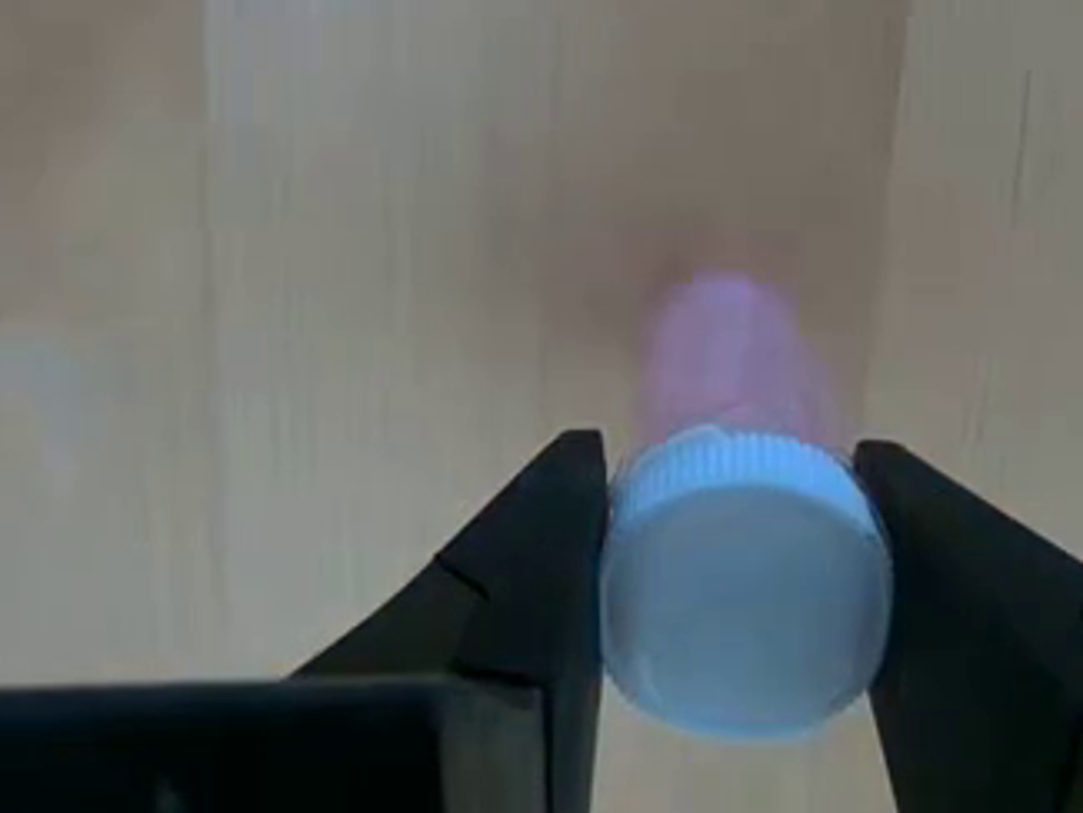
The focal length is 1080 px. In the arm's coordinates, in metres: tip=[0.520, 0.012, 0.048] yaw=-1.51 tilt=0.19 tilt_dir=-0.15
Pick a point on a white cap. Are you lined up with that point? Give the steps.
White cap: at (748, 561)
Going straight down, the gripper lands at: (748, 494)
Gap right in the image ~ -0.003 m
Gap up in the image ~ 0.002 m
Image right, in the arm's axes = (cos(yaw), sin(yaw)) = (cos(-1.51), sin(-1.51)) = (0.061, -0.998)
Image up, in the arm's axes = (-sin(yaw), cos(yaw)) = (0.998, 0.061)
Move = gap right * image right + gap up * image up = -0.003 * (0.061, -0.998) + 0.002 * (0.998, 0.061) = (0.002, 0.003) m
Goal = tip + move = (0.520, 0.012) + (0.002, 0.003) = (0.522, 0.015) m
Length of the move = sqrt(0.002**2 + 0.003**2) = 0.004 m
Lined up (within 0.02 m)? 0.004 < 0.02, so yes
